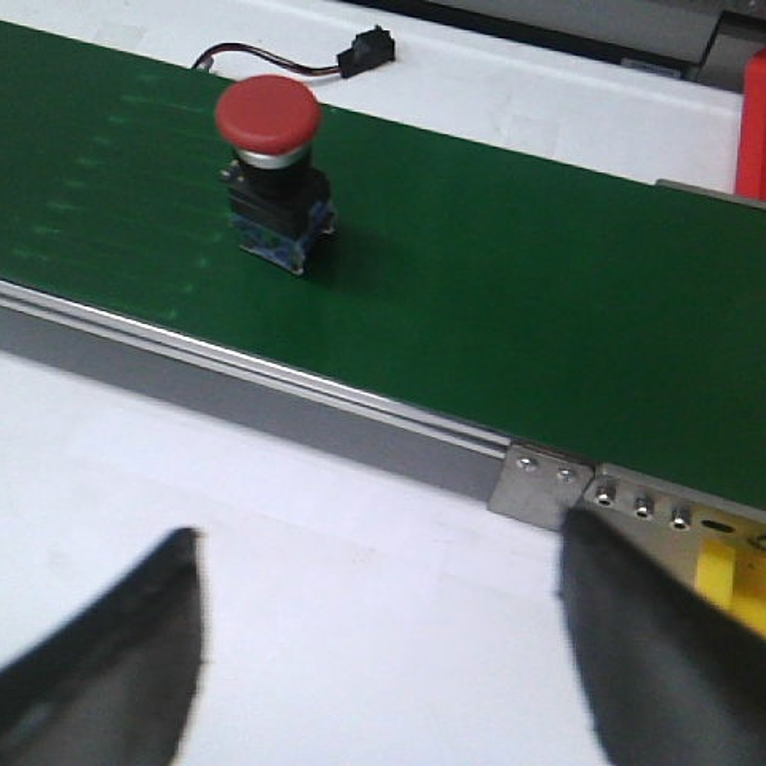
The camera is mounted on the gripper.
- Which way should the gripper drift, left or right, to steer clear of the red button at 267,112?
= right
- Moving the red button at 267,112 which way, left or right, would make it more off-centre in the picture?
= left
